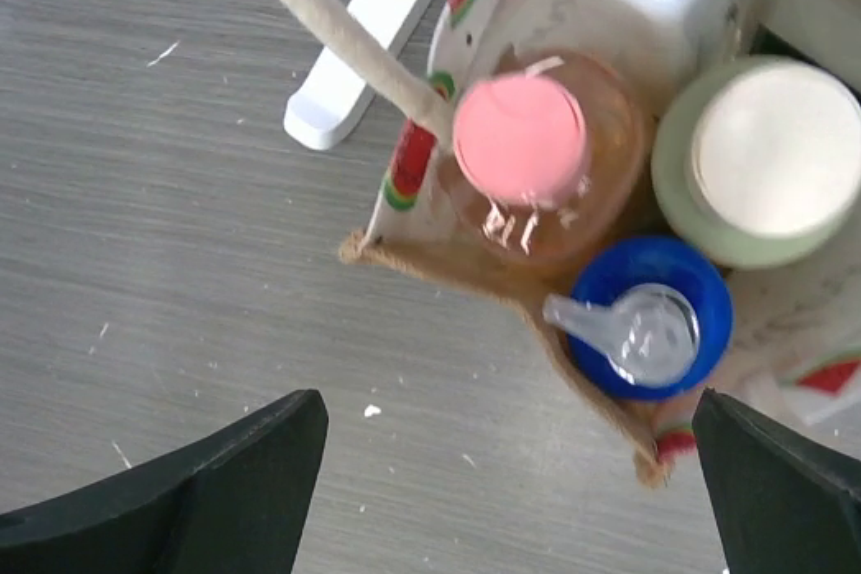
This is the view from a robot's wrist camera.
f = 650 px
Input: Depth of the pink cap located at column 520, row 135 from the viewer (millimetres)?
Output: 147mm
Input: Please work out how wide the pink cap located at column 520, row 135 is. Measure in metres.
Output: 0.031m
